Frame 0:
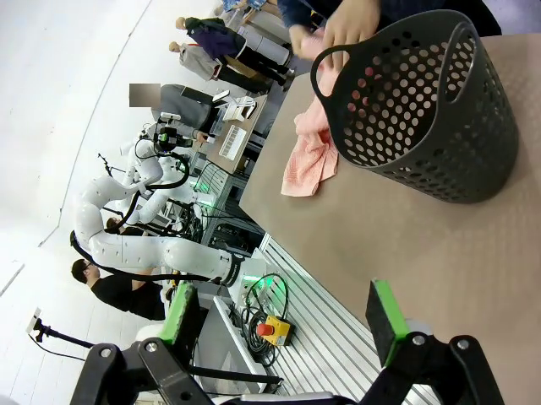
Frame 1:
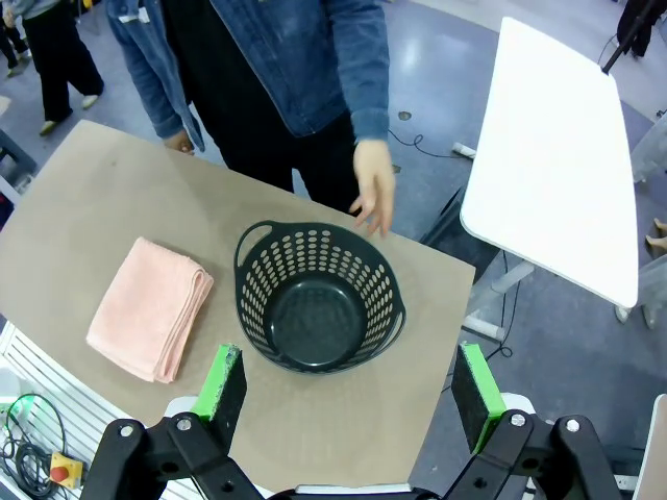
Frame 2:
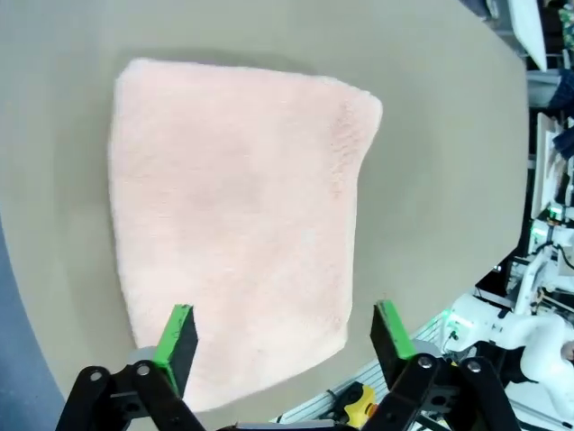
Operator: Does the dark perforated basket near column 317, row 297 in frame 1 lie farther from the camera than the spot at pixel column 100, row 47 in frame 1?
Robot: nope
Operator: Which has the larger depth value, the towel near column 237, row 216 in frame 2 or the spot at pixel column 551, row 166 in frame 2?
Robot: spot at pixel column 551, row 166 in frame 2
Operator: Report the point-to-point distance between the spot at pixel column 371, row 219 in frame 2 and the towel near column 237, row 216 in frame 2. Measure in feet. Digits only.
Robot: 0.6
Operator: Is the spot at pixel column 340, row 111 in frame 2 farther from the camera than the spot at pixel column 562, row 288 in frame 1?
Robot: nope
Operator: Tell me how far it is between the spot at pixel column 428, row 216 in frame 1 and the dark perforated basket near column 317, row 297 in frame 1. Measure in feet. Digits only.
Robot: 4.3
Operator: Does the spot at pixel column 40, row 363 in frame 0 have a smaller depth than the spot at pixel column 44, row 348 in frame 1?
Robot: nope
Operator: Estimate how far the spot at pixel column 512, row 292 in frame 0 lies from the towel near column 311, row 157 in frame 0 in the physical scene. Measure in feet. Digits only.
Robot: 2.1
